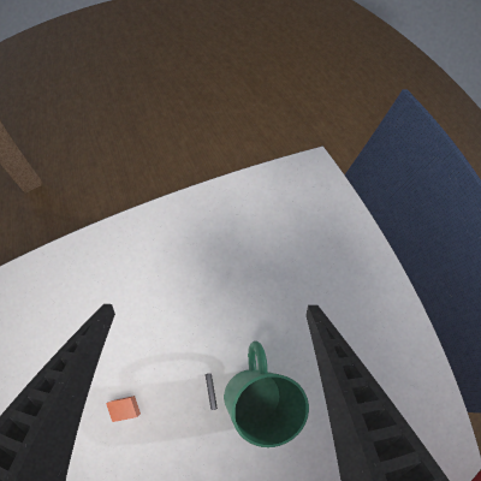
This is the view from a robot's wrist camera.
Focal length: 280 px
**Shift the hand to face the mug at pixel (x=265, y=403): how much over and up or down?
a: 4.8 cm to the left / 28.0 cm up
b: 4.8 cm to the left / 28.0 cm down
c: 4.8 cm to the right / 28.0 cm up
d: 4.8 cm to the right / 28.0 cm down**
d

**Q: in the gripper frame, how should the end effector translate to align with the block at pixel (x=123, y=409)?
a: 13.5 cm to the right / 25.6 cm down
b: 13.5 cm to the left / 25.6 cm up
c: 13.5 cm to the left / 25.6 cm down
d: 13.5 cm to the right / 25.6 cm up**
c

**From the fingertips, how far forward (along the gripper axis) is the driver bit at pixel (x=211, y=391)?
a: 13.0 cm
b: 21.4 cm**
a

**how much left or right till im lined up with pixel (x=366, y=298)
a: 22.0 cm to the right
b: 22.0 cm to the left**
a

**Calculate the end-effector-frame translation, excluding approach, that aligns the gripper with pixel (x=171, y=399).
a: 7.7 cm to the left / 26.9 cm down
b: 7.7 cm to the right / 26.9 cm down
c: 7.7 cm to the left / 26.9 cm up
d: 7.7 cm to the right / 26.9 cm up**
a

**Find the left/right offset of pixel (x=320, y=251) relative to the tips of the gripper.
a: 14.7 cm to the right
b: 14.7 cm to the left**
a

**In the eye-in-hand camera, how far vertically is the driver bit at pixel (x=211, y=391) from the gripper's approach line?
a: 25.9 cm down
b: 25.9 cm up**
a

